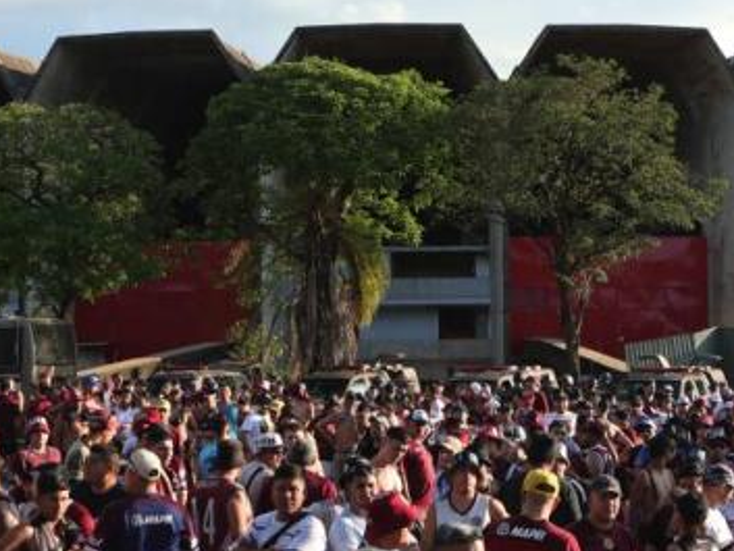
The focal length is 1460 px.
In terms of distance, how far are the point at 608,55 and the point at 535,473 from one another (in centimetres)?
4546

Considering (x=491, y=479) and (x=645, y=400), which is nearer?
(x=491, y=479)

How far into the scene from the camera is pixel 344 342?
41355 millimetres

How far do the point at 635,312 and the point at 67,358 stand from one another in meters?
22.8

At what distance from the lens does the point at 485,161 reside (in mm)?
40562

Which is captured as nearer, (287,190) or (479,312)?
(287,190)

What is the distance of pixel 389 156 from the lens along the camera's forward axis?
40.3m

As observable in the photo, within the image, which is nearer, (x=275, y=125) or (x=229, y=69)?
(x=275, y=125)

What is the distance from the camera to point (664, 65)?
52.7m

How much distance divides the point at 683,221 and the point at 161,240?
618 inches

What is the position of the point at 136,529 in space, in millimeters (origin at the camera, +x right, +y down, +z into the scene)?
(-1245, 1378, 8015)

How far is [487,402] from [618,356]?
111ft

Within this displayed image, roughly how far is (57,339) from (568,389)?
609 inches

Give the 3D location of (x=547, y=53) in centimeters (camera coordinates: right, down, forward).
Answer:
(612, -749, 4937)

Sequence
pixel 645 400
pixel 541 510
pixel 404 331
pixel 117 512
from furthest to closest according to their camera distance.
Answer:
pixel 404 331 > pixel 645 400 > pixel 117 512 > pixel 541 510

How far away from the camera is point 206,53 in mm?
53903

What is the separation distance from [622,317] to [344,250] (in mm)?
14486

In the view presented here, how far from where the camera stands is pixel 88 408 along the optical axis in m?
16.8

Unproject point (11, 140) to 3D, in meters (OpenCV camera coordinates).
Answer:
(-10.31, -3.91, 43.87)

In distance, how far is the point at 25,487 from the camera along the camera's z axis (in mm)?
10561

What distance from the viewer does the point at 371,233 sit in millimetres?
41703

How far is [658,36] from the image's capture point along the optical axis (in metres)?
50.4

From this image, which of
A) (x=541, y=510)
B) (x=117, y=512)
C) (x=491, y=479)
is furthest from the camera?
(x=491, y=479)
